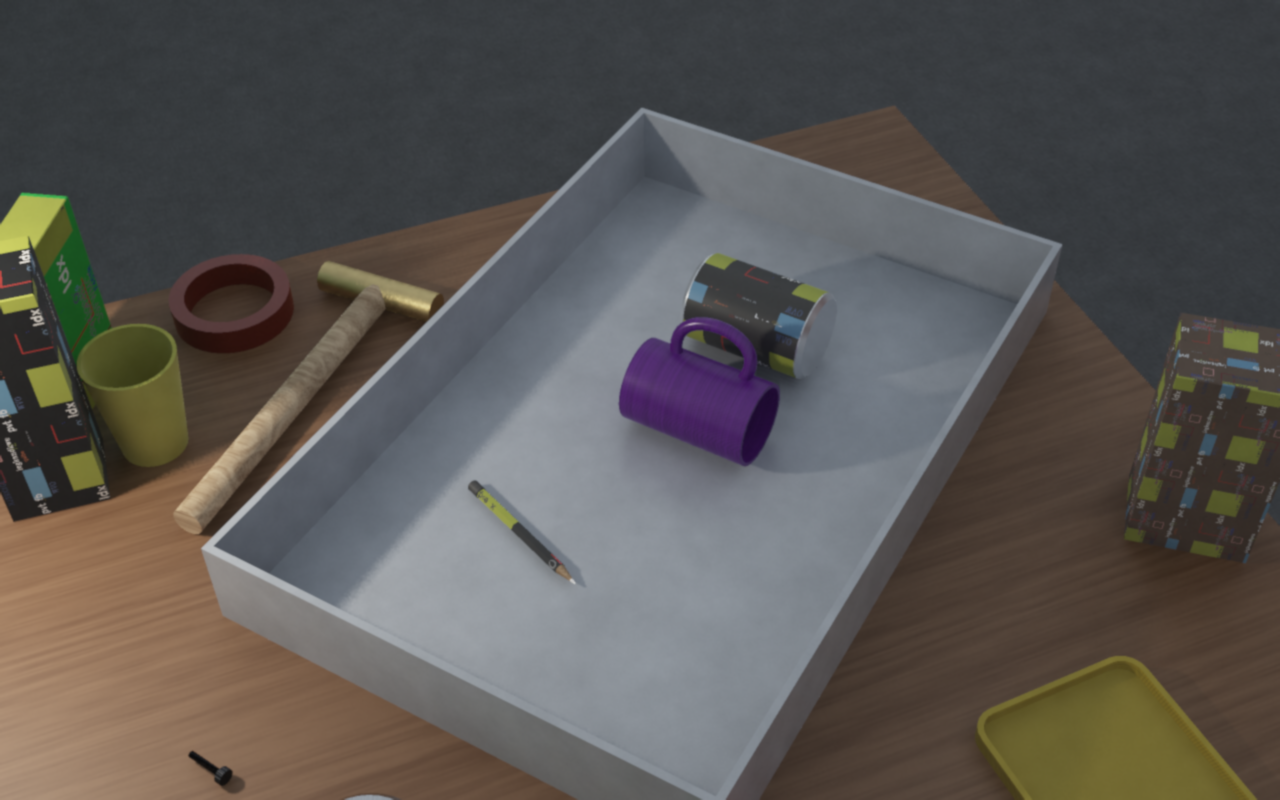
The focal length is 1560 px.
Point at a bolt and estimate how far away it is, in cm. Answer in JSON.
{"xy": [219, 774], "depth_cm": 101.3}
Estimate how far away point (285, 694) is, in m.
1.069
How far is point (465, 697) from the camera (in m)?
1.000
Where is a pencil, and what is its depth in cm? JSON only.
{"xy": [519, 530], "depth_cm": 115.6}
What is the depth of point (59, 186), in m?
2.534
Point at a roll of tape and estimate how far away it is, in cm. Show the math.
Pixel: (236, 330)
Edges: (173, 318), (290, 289)
Size in pixels = √((290 - 173)² + (318 - 289)²) = 121 px
Physical size ≈ 9.9 cm
Distance from the camera = focal length · physical size / size in pixels = 1560 · 9.9 / 121 = 127.6 cm
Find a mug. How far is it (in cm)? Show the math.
Pixel: (701, 394)
Edges: (635, 354), (777, 412)
Size in pixels = √((777 - 635)² + (412 - 354)²) = 153 px
Physical size ≈ 12.2 cm
Distance from the camera = focal length · physical size / size in pixels = 1560 · 12.2 / 153 = 124.4 cm
